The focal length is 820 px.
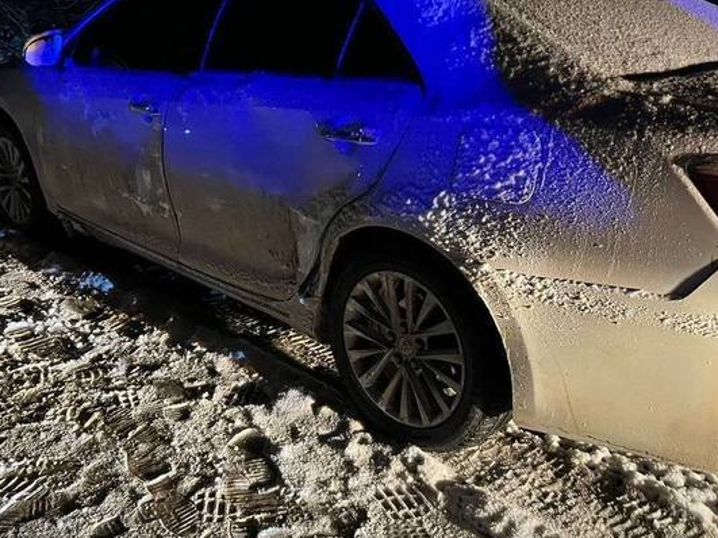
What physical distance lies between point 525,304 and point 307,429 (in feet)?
3.41

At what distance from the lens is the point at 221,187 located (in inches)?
124

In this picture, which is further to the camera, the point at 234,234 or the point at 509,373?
the point at 234,234

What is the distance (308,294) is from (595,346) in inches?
43.9

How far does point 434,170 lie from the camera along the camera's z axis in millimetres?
2478

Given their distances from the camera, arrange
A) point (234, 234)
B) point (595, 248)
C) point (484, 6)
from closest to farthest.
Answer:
point (595, 248), point (484, 6), point (234, 234)

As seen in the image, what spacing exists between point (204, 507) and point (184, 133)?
1459mm

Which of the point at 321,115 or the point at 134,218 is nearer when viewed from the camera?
the point at 321,115

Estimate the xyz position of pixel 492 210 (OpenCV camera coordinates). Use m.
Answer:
(0.38, -0.17, 2.37)

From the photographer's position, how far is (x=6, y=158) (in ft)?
15.3

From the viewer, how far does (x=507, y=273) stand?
2.37 meters

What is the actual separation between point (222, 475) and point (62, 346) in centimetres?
118

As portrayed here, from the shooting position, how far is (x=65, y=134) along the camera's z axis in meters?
3.96

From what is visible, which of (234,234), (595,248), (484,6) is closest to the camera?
(595,248)

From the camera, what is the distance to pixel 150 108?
11.1 ft

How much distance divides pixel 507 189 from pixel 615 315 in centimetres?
45

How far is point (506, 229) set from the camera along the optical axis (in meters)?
2.36

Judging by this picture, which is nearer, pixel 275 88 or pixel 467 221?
pixel 467 221

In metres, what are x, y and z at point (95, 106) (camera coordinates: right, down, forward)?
(-1.21, -0.75, 3.70)

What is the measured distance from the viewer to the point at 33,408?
309 centimetres

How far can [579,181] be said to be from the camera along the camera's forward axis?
222 centimetres

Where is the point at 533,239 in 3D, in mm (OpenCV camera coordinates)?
(485, -82, 2316)

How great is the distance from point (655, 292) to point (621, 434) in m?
0.47
